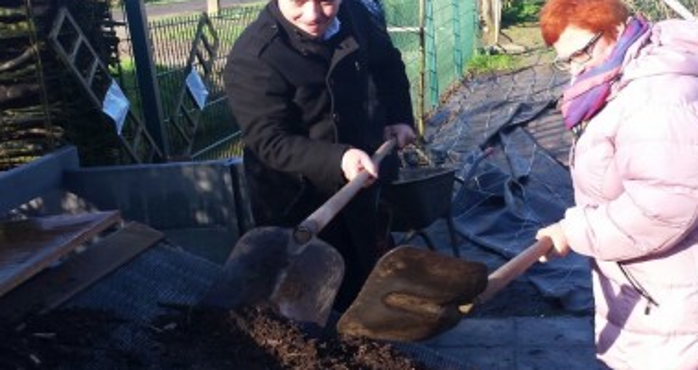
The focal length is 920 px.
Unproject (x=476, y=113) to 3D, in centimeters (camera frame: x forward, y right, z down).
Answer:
(1141, 160, -90)

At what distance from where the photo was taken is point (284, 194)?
3416mm

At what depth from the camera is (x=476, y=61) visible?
55.3ft

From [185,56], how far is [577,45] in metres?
4.91

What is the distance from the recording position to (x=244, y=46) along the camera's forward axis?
3.20 metres

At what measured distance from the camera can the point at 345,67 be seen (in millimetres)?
3365

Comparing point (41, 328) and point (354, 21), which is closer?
point (41, 328)

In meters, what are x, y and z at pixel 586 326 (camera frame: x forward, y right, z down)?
(4.92, 1.29, 0.77)

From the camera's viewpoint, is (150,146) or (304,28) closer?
(304,28)

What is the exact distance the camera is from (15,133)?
499 cm

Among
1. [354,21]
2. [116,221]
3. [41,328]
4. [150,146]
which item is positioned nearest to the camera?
[41,328]

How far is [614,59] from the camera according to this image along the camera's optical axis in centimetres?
238

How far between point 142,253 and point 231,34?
5.06 metres

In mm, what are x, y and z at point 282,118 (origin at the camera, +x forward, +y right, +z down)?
(3218, -229, -232)

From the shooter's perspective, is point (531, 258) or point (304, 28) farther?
point (304, 28)

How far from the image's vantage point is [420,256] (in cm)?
246

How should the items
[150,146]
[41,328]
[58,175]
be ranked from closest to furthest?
[41,328] < [58,175] < [150,146]

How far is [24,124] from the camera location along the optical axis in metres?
5.01

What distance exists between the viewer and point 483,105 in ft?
38.8

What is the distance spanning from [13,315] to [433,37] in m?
10.1

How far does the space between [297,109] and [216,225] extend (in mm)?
1546

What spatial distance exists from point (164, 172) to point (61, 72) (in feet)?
3.45

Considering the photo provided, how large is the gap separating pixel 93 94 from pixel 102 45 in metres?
0.59
